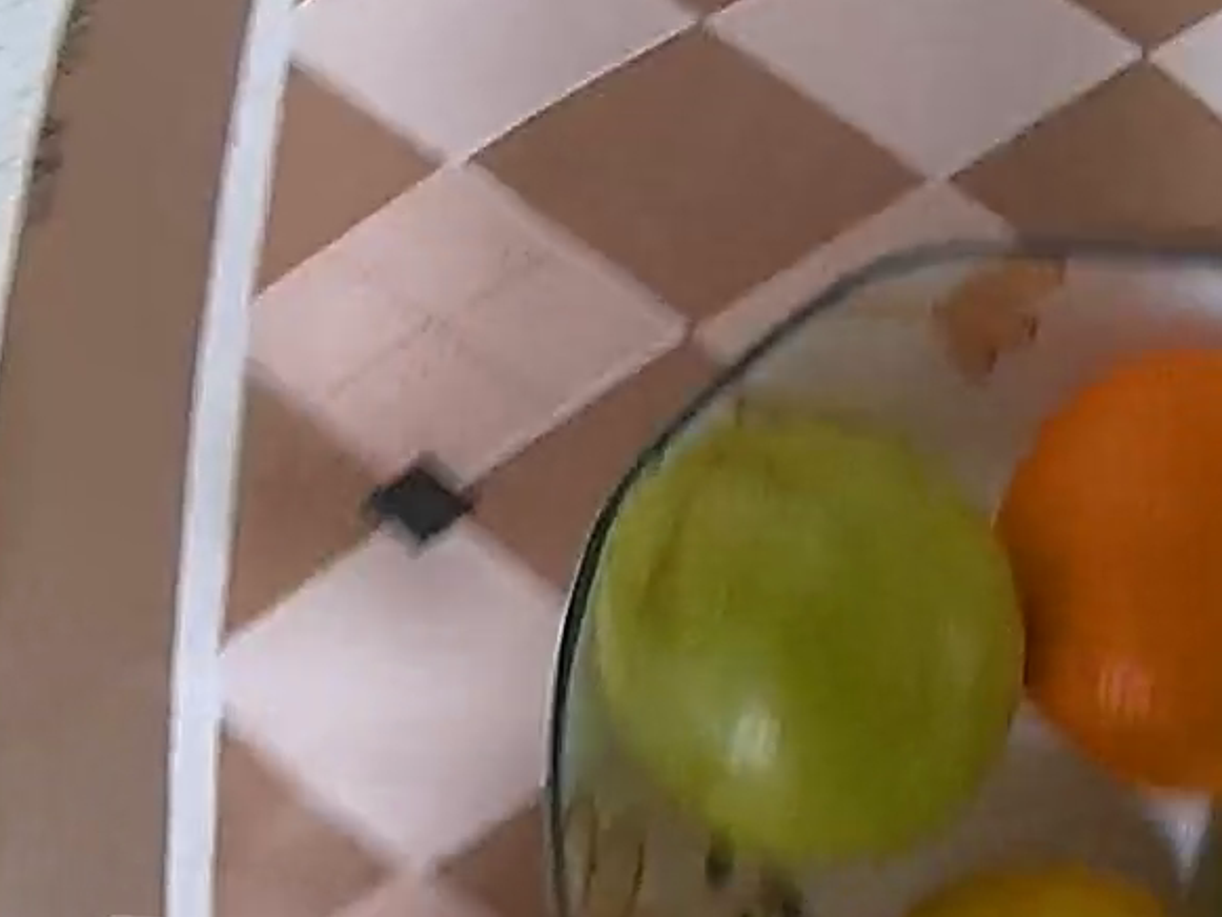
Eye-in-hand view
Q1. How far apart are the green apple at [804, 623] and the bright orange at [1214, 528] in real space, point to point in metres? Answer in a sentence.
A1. The real-world distance between the green apple at [804, 623] and the bright orange at [1214, 528] is approximately 0.05 meters.

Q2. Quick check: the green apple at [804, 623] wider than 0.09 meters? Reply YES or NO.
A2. NO.

